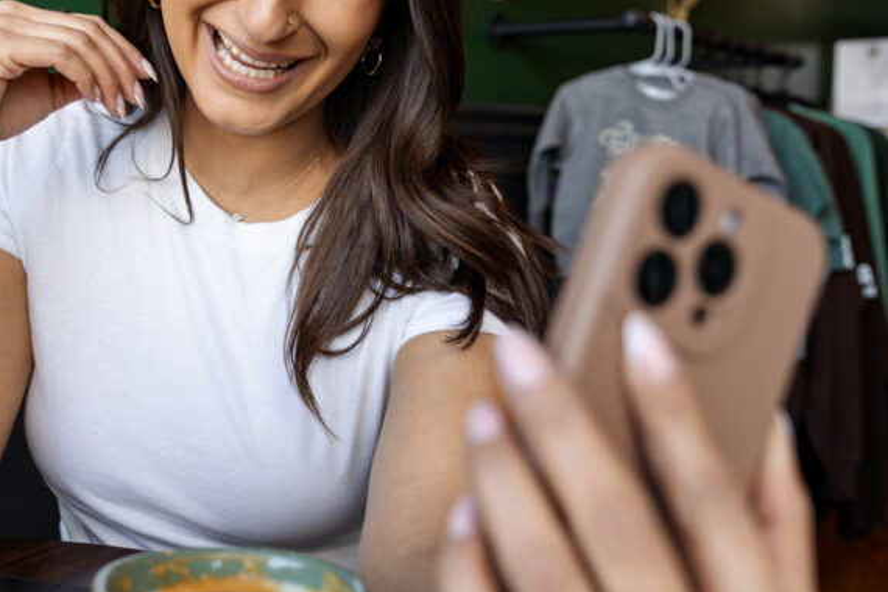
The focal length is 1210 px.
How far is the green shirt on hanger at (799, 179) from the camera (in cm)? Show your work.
Edges: (775, 109), (839, 270)
Actual size ≈ 39.1 cm
Apparent size = √((839 - 775)² + (270 - 109)²) = 173 px
Distance from the camera = focal length · actual size / apparent size = 1210 · 39.1 / 173 = 273.5 cm
